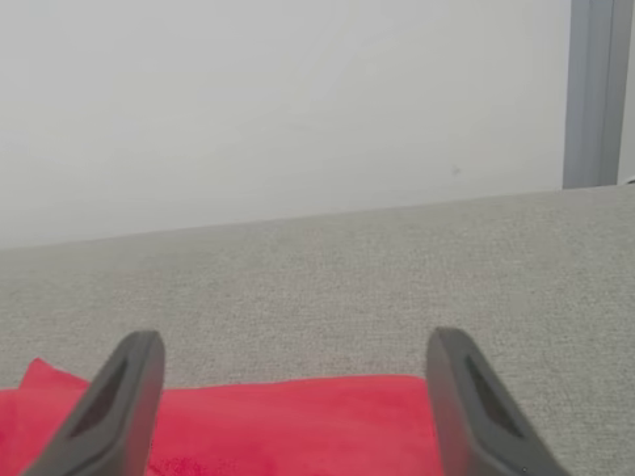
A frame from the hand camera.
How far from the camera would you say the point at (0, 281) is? 0.460 m
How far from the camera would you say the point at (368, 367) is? 0.317 m
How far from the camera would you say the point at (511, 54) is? 0.618 m
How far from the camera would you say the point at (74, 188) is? 0.694 m
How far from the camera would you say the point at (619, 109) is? 0.640 m
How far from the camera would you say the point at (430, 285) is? 0.379 m
